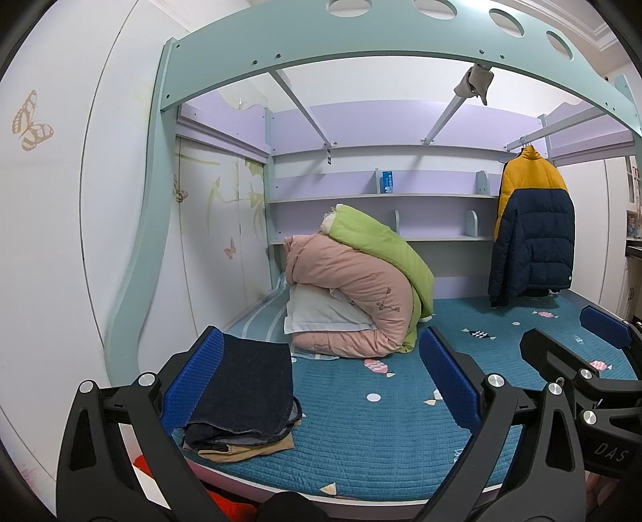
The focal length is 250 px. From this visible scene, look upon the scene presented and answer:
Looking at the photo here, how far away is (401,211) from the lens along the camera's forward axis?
1.314m

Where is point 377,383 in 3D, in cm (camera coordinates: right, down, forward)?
(18.8, 40.7, 73.3)

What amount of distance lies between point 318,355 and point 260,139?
1.180 m

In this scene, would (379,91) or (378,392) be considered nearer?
(378,392)

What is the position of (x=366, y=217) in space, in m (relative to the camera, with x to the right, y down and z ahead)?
(0.203, -0.191, 1.077)

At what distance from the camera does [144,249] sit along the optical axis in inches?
22.09

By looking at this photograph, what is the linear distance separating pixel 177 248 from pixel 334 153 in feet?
3.463

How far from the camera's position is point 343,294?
0.952 m

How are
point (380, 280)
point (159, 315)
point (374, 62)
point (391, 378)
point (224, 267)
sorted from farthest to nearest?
point (374, 62) > point (224, 267) > point (380, 280) > point (391, 378) > point (159, 315)

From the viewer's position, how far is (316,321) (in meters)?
0.909

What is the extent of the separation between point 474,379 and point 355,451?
57.6 cm

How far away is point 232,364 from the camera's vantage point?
1.810ft

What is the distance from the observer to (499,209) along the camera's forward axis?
95.8cm

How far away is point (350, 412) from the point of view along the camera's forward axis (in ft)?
1.994

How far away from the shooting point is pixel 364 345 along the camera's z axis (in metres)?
0.862

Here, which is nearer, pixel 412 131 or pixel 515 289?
pixel 515 289

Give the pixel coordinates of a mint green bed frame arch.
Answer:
(361, 36)

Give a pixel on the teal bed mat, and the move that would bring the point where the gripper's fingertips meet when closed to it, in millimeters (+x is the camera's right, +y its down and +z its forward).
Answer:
[361,433], offset (105, 415, 392)

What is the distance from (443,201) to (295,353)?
1.114 meters
